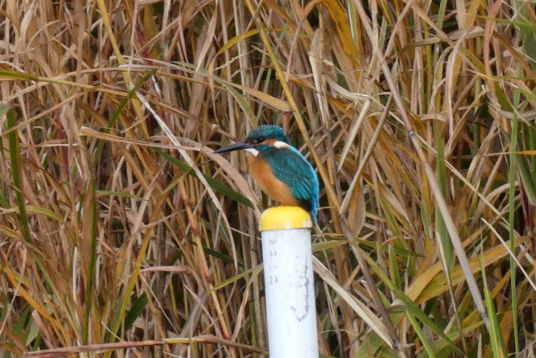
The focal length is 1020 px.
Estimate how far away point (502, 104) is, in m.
1.289
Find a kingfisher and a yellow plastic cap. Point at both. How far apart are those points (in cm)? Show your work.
Kingfisher: at (279, 167), depth ≈ 124.8 cm
Yellow plastic cap: at (284, 218), depth ≈ 110.3 cm
Gap across the image ≈ 5.7 cm
Depth gap = 124.8 - 110.3 = 14.5 cm
Total distance = √(gap across the image² + depth gap²) = √(5.7² + 14.5²) = 15.6 cm
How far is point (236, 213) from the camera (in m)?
1.558
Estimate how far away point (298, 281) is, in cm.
111.6
